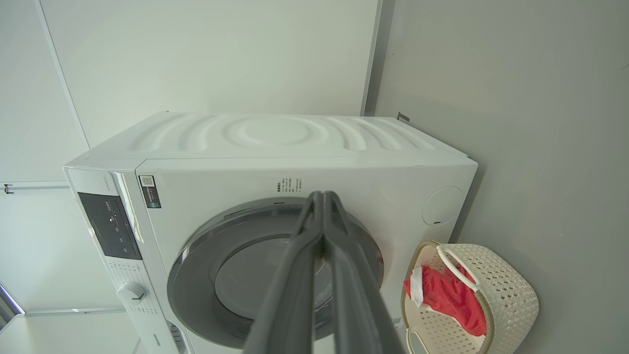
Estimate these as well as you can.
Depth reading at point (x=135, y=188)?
413 mm
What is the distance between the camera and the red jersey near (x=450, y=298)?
487 mm
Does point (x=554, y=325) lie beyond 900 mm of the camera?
no
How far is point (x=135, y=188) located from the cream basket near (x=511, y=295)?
678 mm
